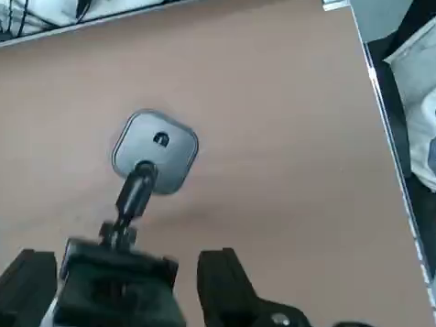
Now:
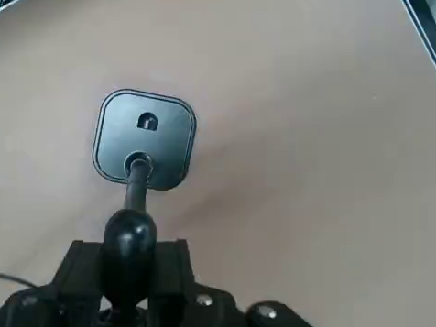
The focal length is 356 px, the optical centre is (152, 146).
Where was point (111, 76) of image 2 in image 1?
[143, 97]
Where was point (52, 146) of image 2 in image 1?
[83, 137]
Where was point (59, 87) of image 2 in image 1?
[102, 95]
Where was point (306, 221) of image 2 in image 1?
[264, 252]
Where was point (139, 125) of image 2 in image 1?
[154, 140]
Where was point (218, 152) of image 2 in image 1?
[209, 178]
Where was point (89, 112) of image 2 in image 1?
[119, 119]
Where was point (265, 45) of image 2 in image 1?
[266, 106]
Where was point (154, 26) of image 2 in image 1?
[186, 69]
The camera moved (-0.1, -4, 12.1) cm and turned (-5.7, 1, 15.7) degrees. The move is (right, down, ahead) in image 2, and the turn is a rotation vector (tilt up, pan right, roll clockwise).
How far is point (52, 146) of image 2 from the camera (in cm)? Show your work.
Same point in image 1: (83, 137)
Lens distortion: small
Corrected for the turn = (83, 137) rotated by (5.7, -1, -15.7) degrees = (72, 122)
Shift in y = 122 - 146 = -24 px
Pixels from centre = 122 - 146 = -24 px
Depth = (focal length · move down - pixels from centre · move ahead) / shift = (356 · (-4) - (-24) · 12.1) / (-24) = (-1424 - (-290.4)) / (-24) = -1133.6 / (-24) = 47.2 cm
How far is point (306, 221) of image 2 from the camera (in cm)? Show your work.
Same point in image 1: (264, 252)
Lens distortion: small
Corrected for the turn = (264, 252) rotated by (5.7, -1, -15.7) degrees = (274, 182)
Shift in y = 182 - 221 = -39 px
Pixels from centre = 182 - 146 = 36 px
Depth = (focal length · move down - pixels from centre · move ahead) / shift = (356 · (-4) - 36 · 12.1) / (-39) = (-1424 - 435.6) / (-39) = -1859.6 / (-39) = 47.7 cm
